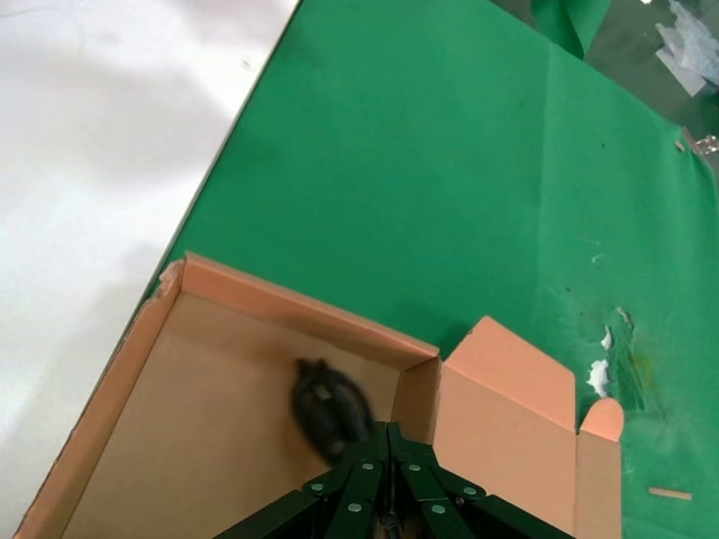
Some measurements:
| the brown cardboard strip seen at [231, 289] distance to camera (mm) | 276 |
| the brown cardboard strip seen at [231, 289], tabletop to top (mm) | 44 |
